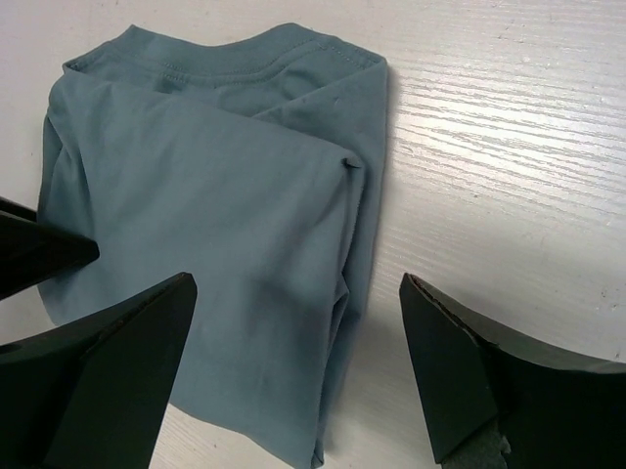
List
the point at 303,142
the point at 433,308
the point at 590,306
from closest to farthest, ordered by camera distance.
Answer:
the point at 433,308 → the point at 590,306 → the point at 303,142

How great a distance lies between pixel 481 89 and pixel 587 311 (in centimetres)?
11.8

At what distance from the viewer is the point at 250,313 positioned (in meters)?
0.23

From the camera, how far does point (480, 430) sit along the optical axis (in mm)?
80

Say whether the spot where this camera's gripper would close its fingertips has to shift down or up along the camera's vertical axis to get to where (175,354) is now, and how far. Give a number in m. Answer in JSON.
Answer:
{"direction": "down", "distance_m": 0.022}

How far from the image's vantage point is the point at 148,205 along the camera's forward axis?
0.898 ft

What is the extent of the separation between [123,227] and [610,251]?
300 mm

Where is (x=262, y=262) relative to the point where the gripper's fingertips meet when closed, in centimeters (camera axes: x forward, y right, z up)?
(7.6, -2.3, 0.4)

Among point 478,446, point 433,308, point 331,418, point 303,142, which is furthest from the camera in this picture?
point 331,418

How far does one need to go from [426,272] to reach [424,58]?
4.48 inches

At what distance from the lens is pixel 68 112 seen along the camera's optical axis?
300 mm

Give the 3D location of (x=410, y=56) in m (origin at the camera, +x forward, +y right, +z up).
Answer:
(0.203, 0.052, 0.098)

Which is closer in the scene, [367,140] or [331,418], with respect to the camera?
[367,140]

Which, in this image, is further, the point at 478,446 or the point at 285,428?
the point at 285,428

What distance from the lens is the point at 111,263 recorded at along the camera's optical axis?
0.29 m

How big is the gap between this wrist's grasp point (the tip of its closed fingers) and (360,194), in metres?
0.08

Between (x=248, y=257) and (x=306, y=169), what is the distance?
0.06m

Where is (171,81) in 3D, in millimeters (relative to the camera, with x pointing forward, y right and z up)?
(275, -102, 115)

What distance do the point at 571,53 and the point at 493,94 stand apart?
0.114ft

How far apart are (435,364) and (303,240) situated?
11.9 cm

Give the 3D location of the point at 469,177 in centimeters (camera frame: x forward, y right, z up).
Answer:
(19.6, 8.0, 3.2)

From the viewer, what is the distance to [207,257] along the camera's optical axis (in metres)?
0.25

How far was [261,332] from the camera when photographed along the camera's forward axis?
0.750ft

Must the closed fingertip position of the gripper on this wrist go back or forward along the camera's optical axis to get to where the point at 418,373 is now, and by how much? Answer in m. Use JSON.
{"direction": "back", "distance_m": 0.022}

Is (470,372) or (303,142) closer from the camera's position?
(470,372)

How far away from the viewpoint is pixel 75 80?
0.30 metres

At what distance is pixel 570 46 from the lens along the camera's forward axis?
17.2 cm
